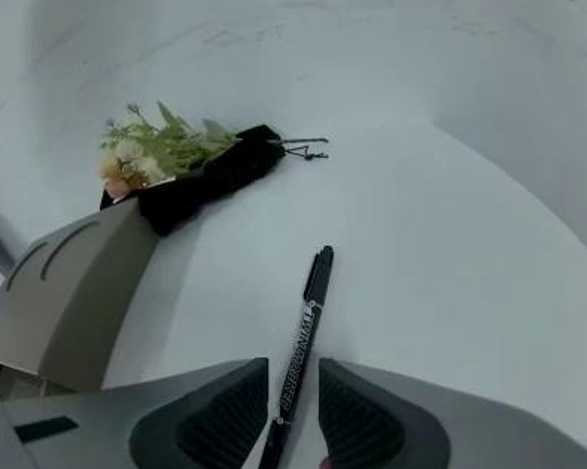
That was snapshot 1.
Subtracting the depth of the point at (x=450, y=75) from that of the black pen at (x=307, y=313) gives -16.5 cm.
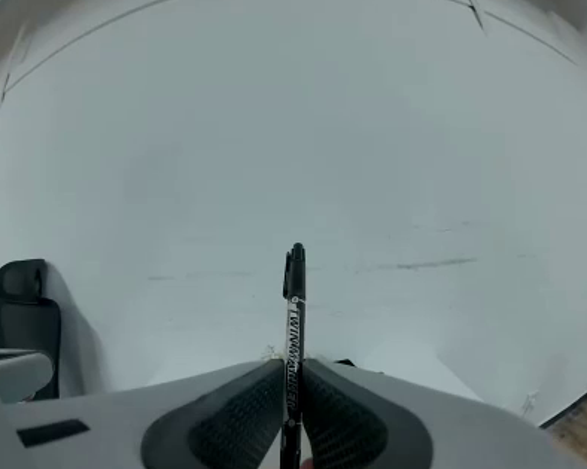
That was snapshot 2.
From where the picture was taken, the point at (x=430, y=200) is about 61.4 cm away.
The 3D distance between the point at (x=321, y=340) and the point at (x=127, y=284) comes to 64.4 cm.
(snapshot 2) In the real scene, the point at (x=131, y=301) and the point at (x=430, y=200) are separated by 99.5 cm, point to point.
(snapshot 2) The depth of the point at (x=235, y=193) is 62.4 cm.
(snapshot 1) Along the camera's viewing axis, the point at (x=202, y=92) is 32.1 cm out.
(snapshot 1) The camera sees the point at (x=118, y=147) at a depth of 25.0 cm.
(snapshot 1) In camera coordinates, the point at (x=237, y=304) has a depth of 15.5 cm.
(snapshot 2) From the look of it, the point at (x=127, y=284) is 62.7 cm from the camera.
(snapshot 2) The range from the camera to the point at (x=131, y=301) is 62.6 cm.
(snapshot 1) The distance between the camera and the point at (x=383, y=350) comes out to 11.3 cm.
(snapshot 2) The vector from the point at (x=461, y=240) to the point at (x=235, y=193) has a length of 70.1 cm.
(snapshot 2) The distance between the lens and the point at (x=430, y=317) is 61.0 cm.
